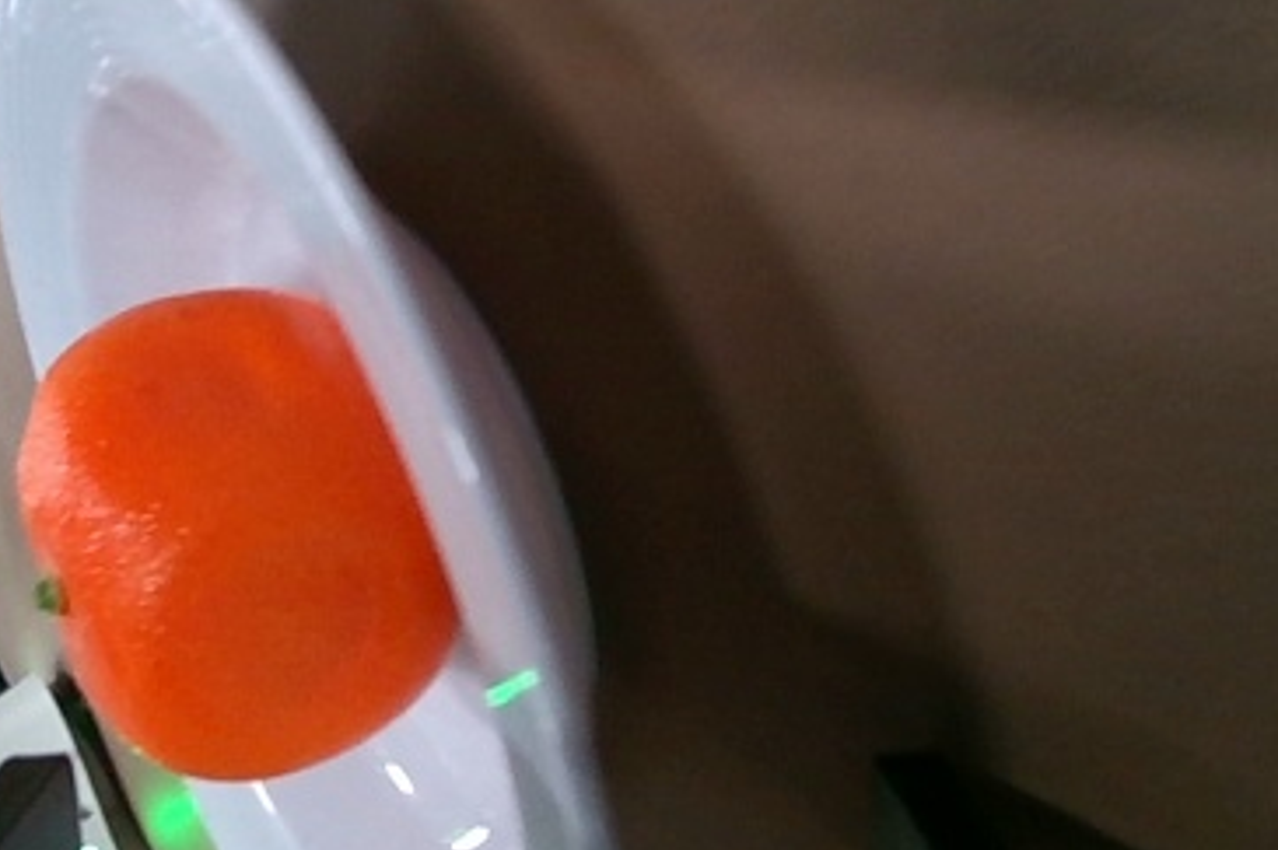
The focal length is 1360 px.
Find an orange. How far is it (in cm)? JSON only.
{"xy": [236, 536], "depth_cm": 18.0}
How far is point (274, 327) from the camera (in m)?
0.20
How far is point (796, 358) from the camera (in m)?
0.14
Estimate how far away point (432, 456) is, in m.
0.13
